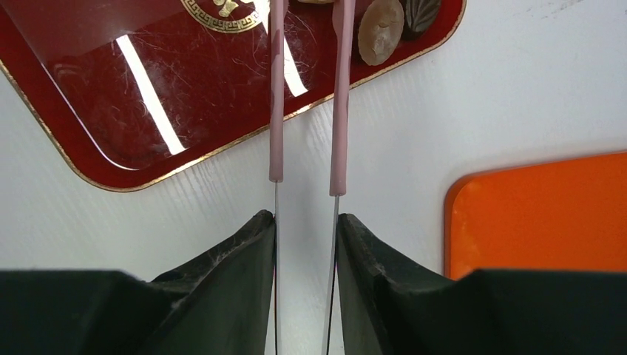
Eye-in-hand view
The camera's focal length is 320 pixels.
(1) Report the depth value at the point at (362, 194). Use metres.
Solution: 0.217m.
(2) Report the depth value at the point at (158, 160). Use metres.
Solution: 0.191m.
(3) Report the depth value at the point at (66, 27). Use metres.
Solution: 0.169m.
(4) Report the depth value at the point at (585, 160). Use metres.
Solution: 0.233m.
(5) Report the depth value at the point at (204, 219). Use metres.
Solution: 0.206m.
